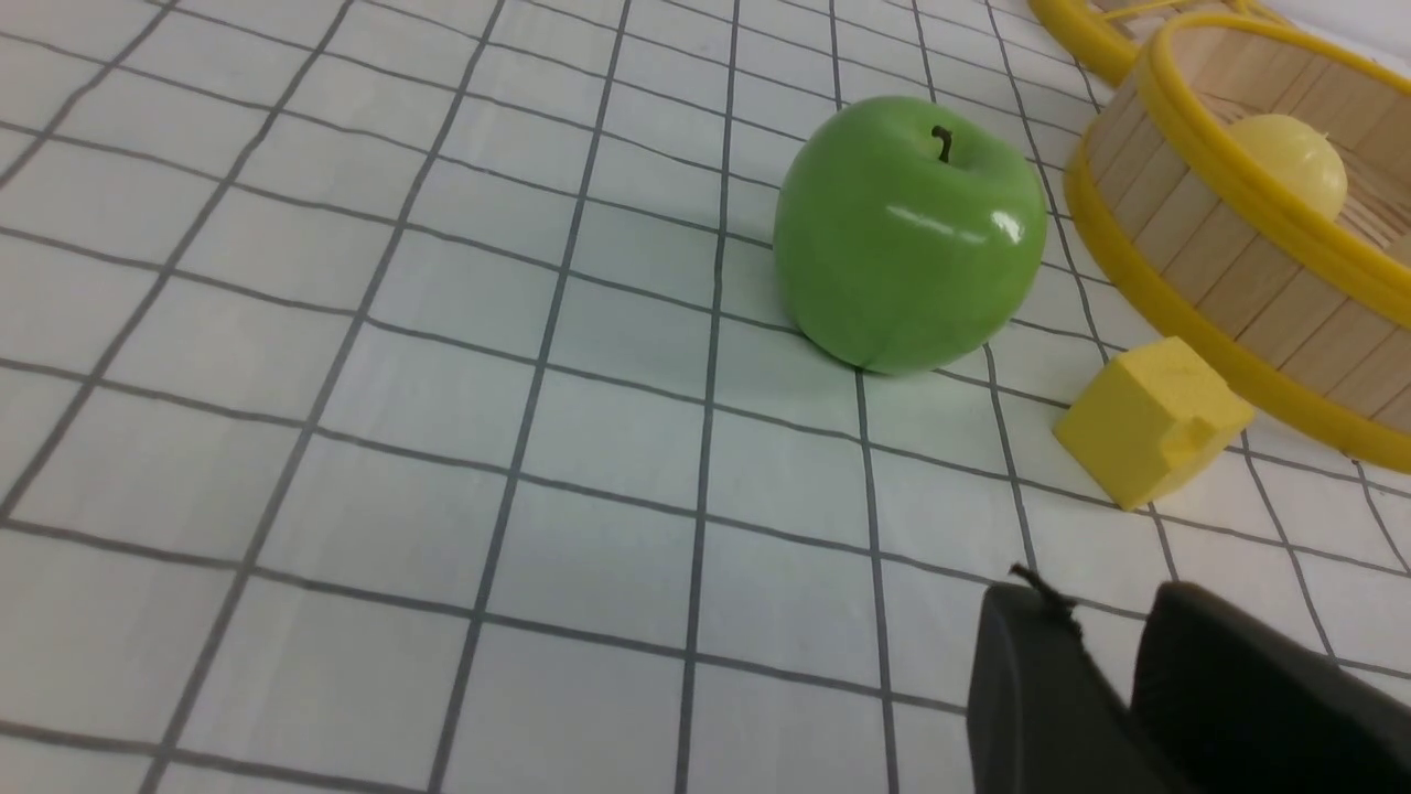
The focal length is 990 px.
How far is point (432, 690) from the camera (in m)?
0.20
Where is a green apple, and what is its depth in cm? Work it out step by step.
Pixel: (908, 216)
Endpoints: (840, 357), (967, 120)
Apparent size = √((967 − 840)² + (357 − 120)²) = 269 px
True size ≈ 7.7 cm
Distance from the camera = focal length × true size ÷ apparent size = 990 × 7.7 ÷ 269 = 28.3 cm
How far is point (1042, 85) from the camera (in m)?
0.51
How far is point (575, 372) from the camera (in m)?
0.27
